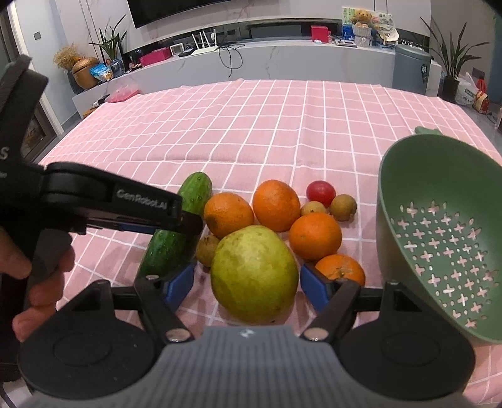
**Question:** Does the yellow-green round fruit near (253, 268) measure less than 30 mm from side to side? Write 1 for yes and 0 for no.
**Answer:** 0

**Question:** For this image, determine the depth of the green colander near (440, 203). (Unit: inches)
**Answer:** approximately 7.9 in

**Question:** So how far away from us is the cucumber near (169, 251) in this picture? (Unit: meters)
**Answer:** approximately 0.181 m

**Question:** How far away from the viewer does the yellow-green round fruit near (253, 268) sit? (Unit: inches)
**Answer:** approximately 5.8 in

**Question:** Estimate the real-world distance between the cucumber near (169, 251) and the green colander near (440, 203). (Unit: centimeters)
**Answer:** approximately 28.5 cm

